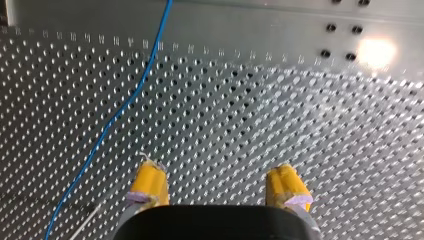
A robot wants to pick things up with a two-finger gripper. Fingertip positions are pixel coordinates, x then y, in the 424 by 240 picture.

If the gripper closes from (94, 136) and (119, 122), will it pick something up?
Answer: No

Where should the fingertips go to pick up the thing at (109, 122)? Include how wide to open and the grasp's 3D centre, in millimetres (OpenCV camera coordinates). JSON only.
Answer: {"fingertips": [[105, 101], [132, 123]], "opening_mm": 47, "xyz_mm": [-134, -22, 426]}

